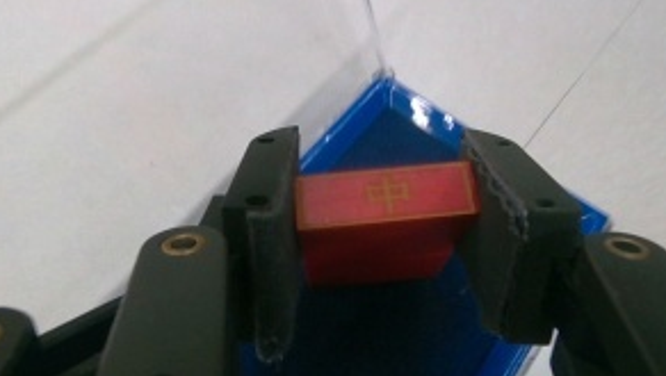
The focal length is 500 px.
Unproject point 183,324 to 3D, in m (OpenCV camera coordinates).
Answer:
(-0.019, 0.017, 0.061)

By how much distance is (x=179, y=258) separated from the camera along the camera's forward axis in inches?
2.90

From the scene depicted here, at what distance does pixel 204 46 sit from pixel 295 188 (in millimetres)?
109

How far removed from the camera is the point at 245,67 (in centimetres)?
18.3

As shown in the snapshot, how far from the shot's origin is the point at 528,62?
0.622 feet

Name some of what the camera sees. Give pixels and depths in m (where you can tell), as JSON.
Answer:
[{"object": "clear plastic wall", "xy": [204, 46]}, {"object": "small rectangular block", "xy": [386, 217], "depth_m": 0.097}]

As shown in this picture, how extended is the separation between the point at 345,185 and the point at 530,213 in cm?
3.6

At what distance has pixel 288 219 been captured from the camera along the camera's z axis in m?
0.089

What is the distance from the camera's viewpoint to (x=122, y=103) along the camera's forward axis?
0.571 feet

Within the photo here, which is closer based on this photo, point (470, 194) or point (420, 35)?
point (470, 194)

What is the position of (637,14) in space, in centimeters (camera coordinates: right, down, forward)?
(12.6, -7.1, 20.4)

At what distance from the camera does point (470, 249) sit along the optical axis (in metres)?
0.103

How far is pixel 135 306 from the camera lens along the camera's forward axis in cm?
6.4

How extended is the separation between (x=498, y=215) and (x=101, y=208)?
0.122 m

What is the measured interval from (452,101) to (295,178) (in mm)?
98

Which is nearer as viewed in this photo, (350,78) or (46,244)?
(46,244)

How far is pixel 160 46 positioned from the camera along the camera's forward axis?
0.186 meters

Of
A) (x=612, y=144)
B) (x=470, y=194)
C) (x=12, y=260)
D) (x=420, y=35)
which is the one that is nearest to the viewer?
(x=470, y=194)
